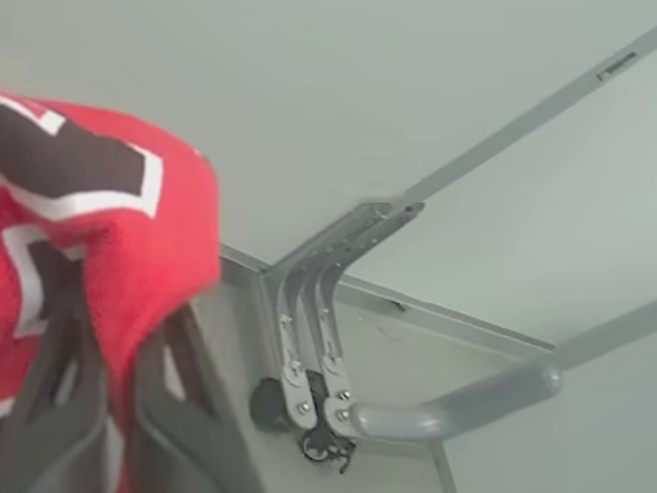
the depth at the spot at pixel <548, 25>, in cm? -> 81.4 centimeters
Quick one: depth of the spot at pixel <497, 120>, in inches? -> 35.7 inches
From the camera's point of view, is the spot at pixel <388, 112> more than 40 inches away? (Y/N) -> N
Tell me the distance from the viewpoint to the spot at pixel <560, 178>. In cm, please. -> 98.4 centimeters
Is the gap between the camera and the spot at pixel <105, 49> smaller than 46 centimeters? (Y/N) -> N
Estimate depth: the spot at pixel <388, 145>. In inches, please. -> 35.6 inches
